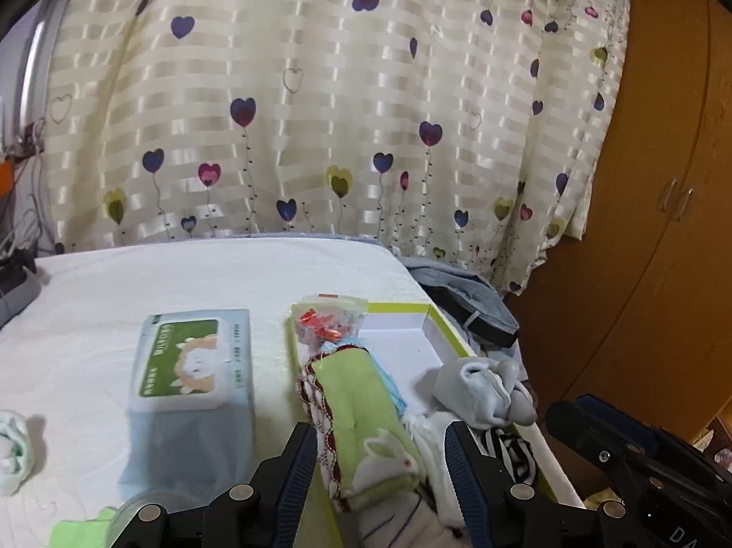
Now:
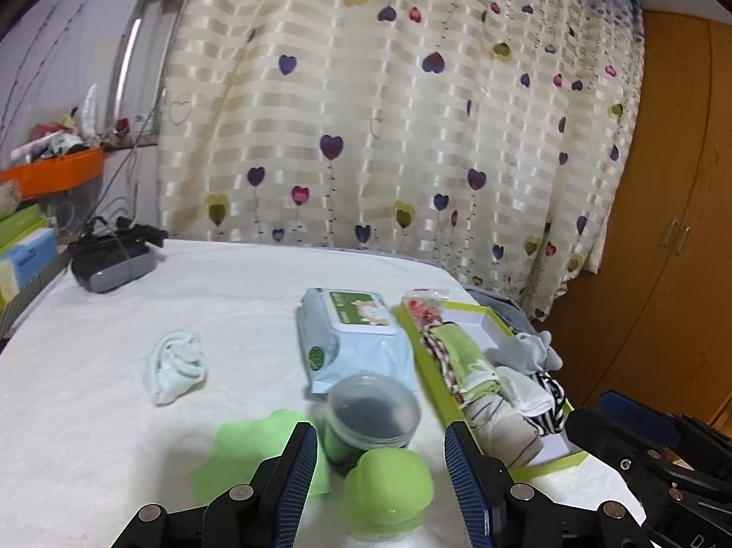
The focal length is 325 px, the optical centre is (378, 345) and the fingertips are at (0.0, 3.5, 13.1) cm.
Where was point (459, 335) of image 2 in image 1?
[360, 374]
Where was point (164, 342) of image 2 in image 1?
out of view
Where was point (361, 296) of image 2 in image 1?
[202, 325]
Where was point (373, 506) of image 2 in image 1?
out of view
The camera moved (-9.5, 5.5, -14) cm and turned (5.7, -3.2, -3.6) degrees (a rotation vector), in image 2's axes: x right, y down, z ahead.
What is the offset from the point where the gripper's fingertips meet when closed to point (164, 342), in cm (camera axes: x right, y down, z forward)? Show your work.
Same point in image 1: out of view, so can't triangulate
Depth by eye ~ 23.6 cm
Right of the camera ~ -18.6 cm
Down from the camera ~ -0.3 cm
Offset = (right, down, depth) - fingertips = (-18.6, -0.3, 23.6) - (0.0, 3.5, 13.1) = (-18.6, -3.8, 10.5) cm
If I closed now, would that point be between the fingertips? no
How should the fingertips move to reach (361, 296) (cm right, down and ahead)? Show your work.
Same point in image 1: (202, 325)
Lens distortion: too large to triangulate
Depth by eye ~ 35.8 cm
Right of the camera = (x - centre x) * depth / focal length = (361 - 378) * 35.8 / 325 = -1.9 cm
Down from the camera = (y - centre y) * depth / focal length = (296 - 345) * 35.8 / 325 = -5.4 cm
Offset = (right, down, depth) - fingertips = (-1.9, -5.4, 35.8) - (0.0, 3.5, 13.1) = (-1.9, -8.9, 22.7) cm
If I closed now, would that point be between the fingertips? no
